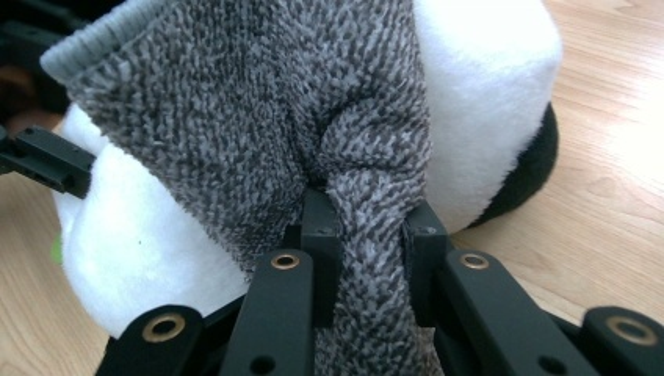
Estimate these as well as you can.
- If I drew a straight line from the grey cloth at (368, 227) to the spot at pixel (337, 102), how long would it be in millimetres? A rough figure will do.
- 30 mm
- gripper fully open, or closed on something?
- closed on something
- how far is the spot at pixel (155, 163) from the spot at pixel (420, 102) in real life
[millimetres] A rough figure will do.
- 73 mm
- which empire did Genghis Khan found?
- the Mongol Empire
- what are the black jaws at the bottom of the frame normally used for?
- They're for grasping and holding objects.
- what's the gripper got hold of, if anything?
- a fuzzy grey sock-like fabric item
